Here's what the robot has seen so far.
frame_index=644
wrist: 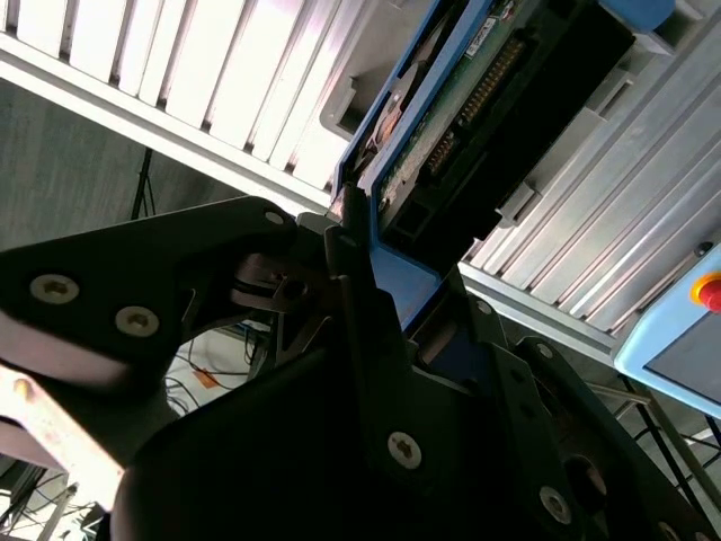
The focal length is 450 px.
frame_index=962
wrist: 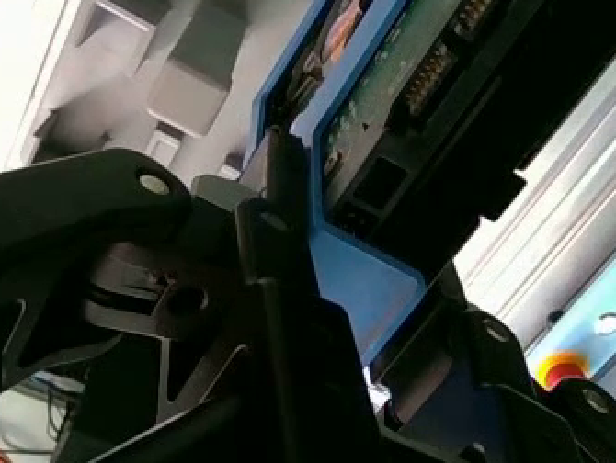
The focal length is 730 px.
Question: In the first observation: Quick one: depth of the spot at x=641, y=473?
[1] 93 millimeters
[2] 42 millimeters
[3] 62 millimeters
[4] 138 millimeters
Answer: [1] 93 millimeters

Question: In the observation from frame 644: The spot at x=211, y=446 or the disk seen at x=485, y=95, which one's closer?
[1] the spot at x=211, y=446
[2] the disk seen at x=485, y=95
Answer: [1] the spot at x=211, y=446

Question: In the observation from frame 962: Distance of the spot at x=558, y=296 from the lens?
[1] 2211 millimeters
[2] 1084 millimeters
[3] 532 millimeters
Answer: [3] 532 millimeters

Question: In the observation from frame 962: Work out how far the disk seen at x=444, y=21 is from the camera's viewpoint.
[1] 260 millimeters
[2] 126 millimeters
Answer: [2] 126 millimeters

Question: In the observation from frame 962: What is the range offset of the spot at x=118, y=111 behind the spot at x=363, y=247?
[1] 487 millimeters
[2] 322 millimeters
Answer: [2] 322 millimeters

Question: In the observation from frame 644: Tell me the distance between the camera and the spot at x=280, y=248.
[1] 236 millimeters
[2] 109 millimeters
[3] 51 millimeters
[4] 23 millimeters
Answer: [2] 109 millimeters

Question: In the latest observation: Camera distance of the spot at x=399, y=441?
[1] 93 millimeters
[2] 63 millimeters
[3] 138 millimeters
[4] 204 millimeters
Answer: [1] 93 millimeters

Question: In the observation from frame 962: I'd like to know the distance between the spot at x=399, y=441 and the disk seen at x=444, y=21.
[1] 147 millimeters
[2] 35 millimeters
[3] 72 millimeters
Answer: [3] 72 millimeters

